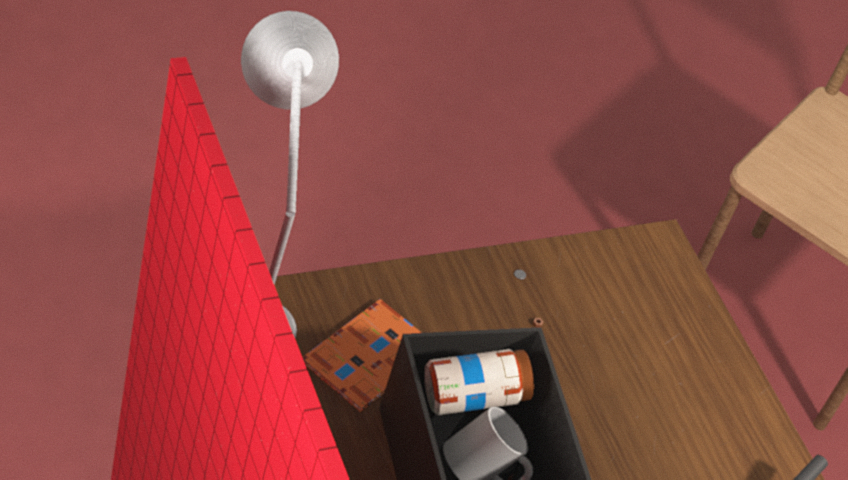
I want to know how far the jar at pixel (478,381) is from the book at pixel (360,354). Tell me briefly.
Around 0.28 m.
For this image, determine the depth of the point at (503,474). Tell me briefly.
About 2.47 m.
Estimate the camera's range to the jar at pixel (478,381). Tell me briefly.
2.37 m from the camera.
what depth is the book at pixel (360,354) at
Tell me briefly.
2.60 m from the camera.
